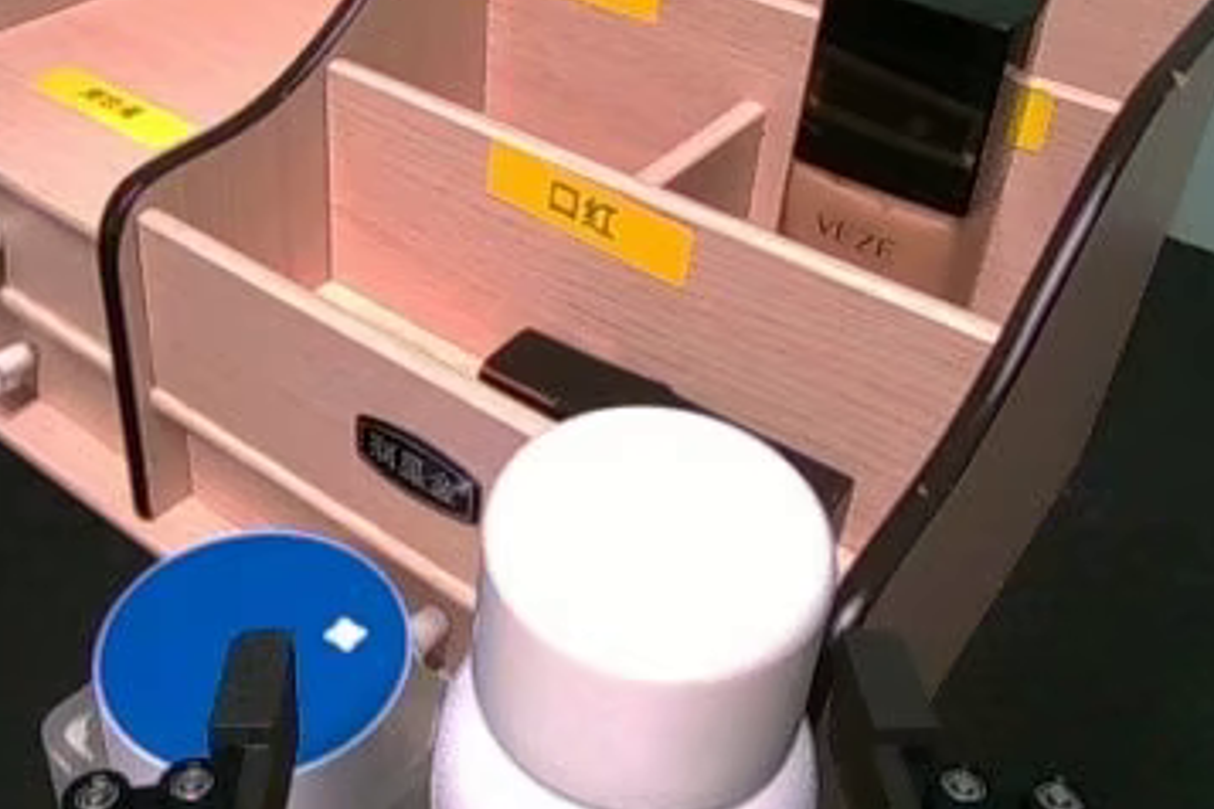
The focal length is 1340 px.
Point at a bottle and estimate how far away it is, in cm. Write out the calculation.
Location: (926, 39)
Opposite edges: (808, 94), (1009, 143)
Span in pixels = √((1009 − 808)² + (143 − 94)²) = 207 px
True span ≈ 4.0 cm
Distance = focal length × true span / span in pixels = 1340 × 4.0 / 207 = 25.9 cm
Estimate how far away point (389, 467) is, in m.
0.256
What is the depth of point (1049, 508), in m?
0.338
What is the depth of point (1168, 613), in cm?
31.8
